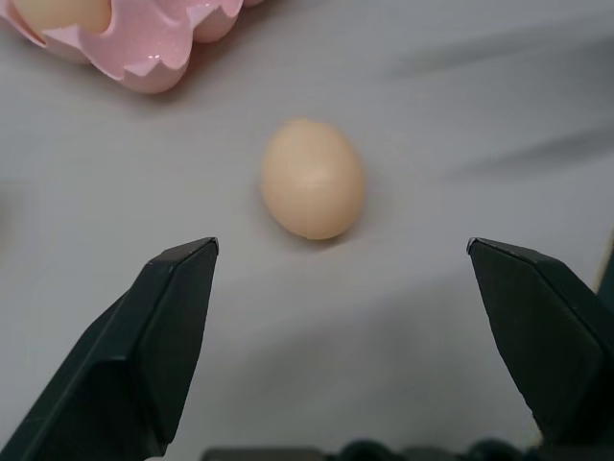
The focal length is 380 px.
Operator: Tell me if the point at (315,132) is farther away than the point at (202,251). Write 1 for yes and 0 for no.
Robot: 1
Operator: Depth estimate for the point at (484,278), please. In inches, please. Tell me briefly.
Robot: Roughly 3.8 inches from the viewpoint.
Operator: Am I right that the point at (555,407) is closer to the camera than the point at (371,374), or not? Write 1 for yes and 0 for no.
Robot: 1
Operator: Which sits in front relative to the camera, the point at (243,68) or the point at (389,336)? Answer in a sentence.
Robot: The point at (389,336) is closest.
Operator: If you stretched a string from the point at (484,278) straight to the point at (555,407), how long would it be? In inches, please. Tell me briefly.
Robot: Best guess: 1.4 inches.
Operator: Let me check the distance from the point at (202,251) to the point at (371,374). In inches, please. Tell me briefly.
Robot: ~2.6 inches
